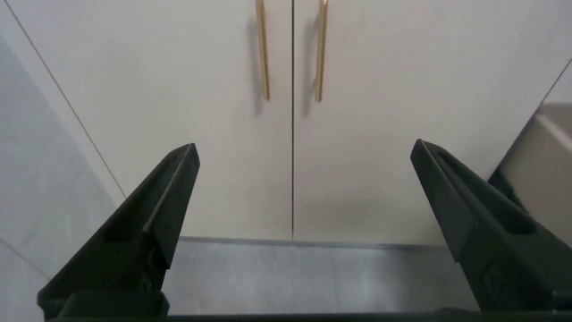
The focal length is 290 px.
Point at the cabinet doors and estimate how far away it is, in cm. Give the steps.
Location: (384, 116)
Edges: (294, 122), (526, 122)
Size in pixels = 526 - 294 = 232 px
True size ≈ 40.0 cm
Depth = focal length * true size / size in pixels = 290 * 40.0 / 232 = 50.0 cm
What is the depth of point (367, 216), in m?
0.690
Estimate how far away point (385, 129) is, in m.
0.514
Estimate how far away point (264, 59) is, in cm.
41.0
